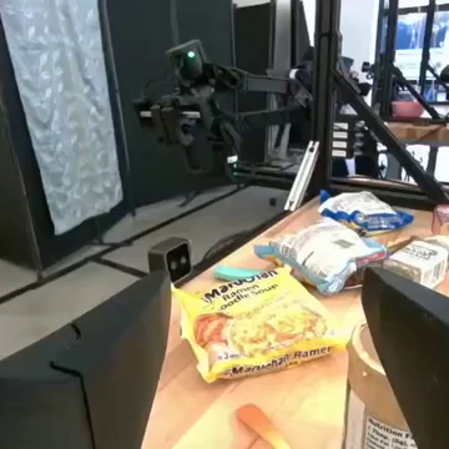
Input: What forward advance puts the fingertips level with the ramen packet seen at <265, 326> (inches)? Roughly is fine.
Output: The along-axis distance from the fingertips to the ramen packet seen at <265, 326> works out to 8in.
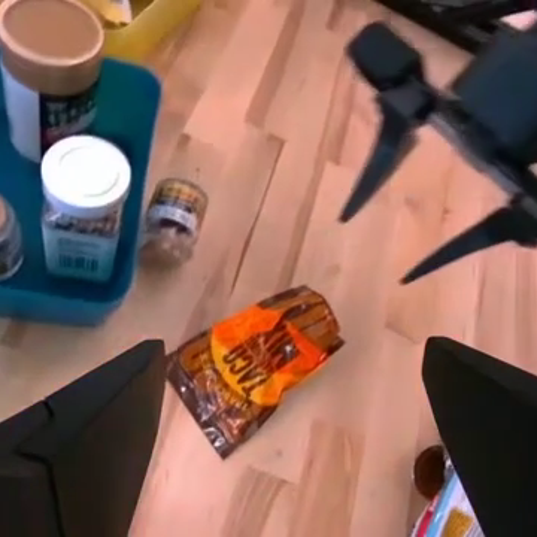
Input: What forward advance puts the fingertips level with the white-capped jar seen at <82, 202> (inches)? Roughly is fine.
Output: The along-axis distance from the fingertips to the white-capped jar seen at <82, 202> works out to 6in.
